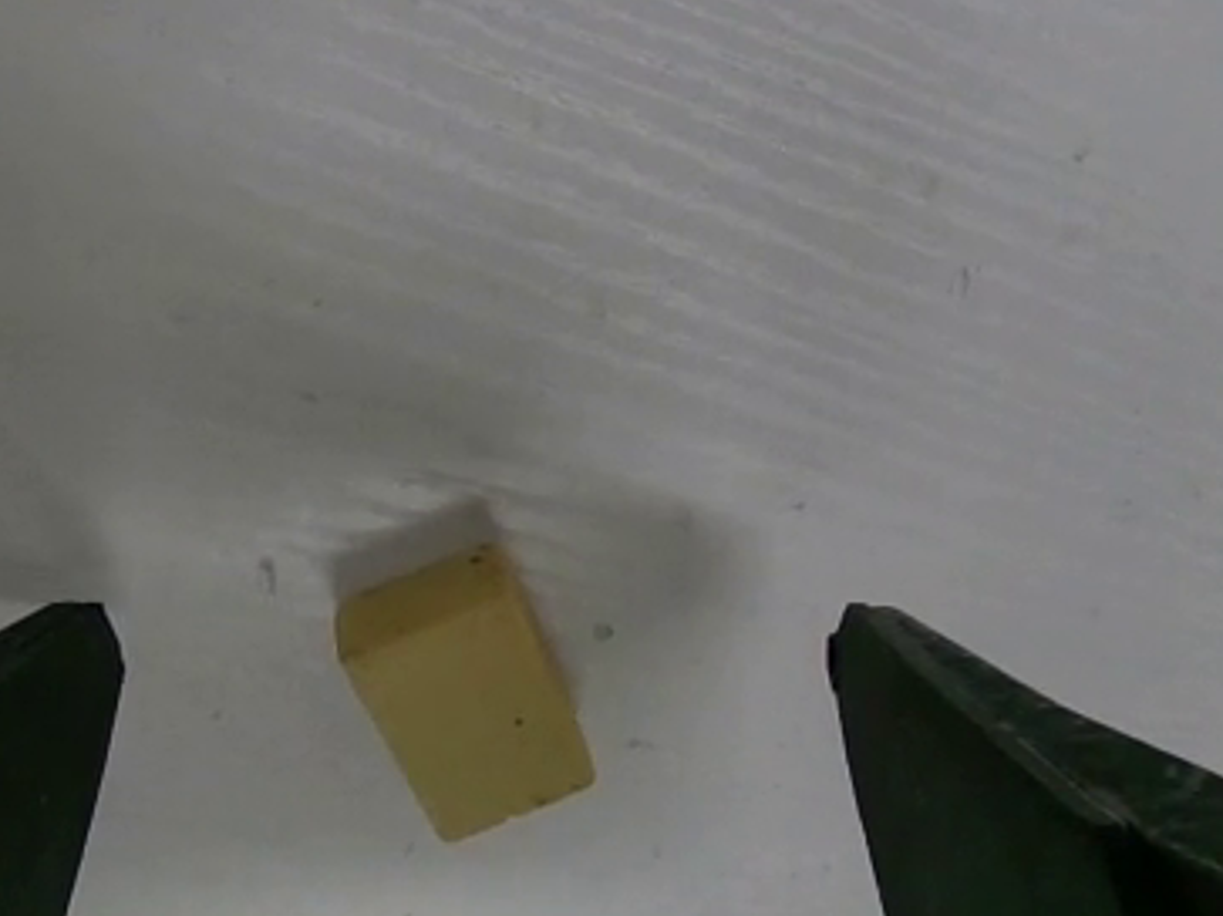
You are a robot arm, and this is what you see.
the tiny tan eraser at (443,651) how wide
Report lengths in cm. 2.2 centimeters or so.
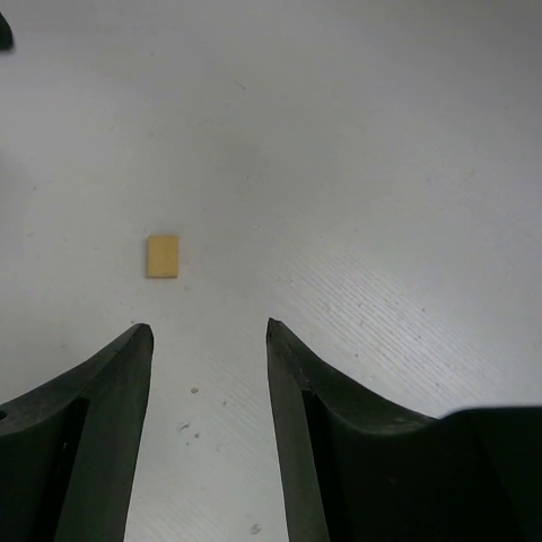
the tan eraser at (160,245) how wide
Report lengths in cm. 2.3 centimeters or so.
